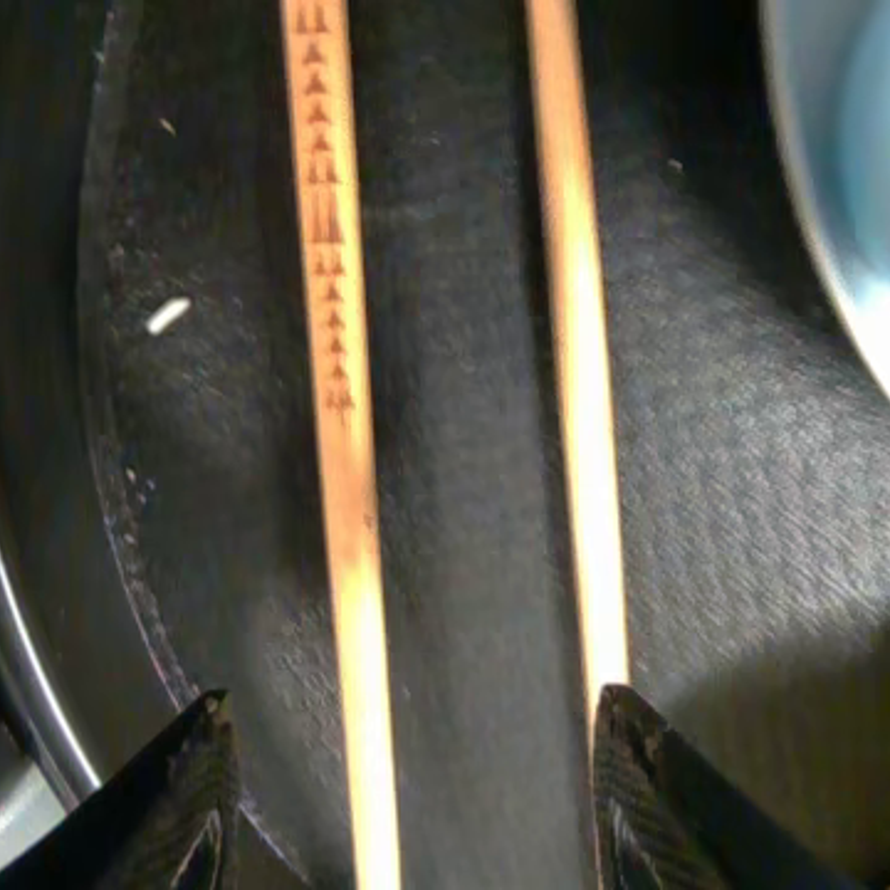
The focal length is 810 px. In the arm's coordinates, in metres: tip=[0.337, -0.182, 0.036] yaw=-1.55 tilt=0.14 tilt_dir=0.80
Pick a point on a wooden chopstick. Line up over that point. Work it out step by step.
Wooden chopstick: at (352, 629)
Going straight down, the gripper lands at: (443, 559)
Offset right in the picture ≈ -0.014 m
Offset up in the picture ≈ -0.009 m
Picture right, in the arm's axes = (cos(yaw), sin(yaw)) = (cos(-1.55), sin(-1.55)) = (0.021, -1.000)
Picture up, in the arm's axes = (-sin(yaw), cos(yaw)) = (1.000, 0.021)
Move = offset right × picture right + offset up × picture up = -0.014 × (0.021, -1.000) + (-0.009) × (1.000, 0.021) = (-0.009, 0.014) m
New position = tip + move = (0.337, -0.182) + (-0.009, 0.014) = (0.328, -0.168) m
Distance to move = √((-0.009)² + 0.014²) = 0.017 m
Lined up already (within 0.02 m)? 0.017 < 0.02, so yes
